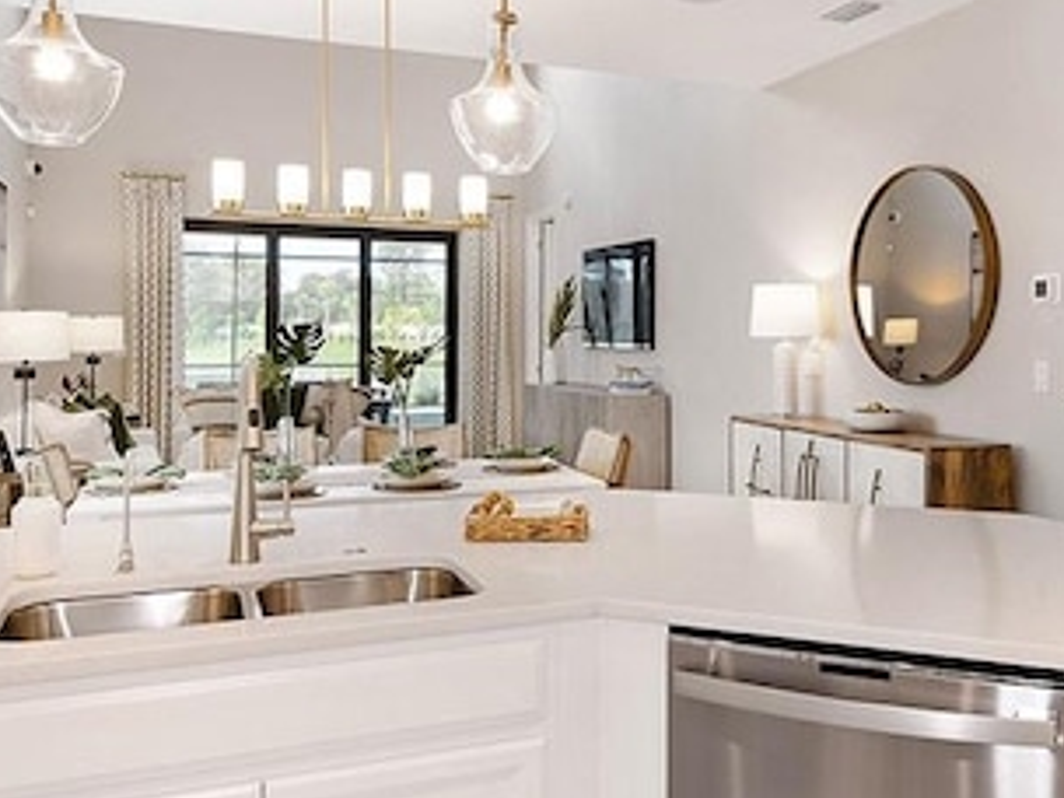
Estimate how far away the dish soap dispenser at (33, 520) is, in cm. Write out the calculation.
Edge pixels: (36, 460), (36, 579)
Physical span ~ 21.4 cm
Span in the image = 579 - 460 = 119 px
Focal length ~ 1130 px
Distance = focal length * physical span / span in the image = 1130 * 21.4 / 119 = 203.2 cm
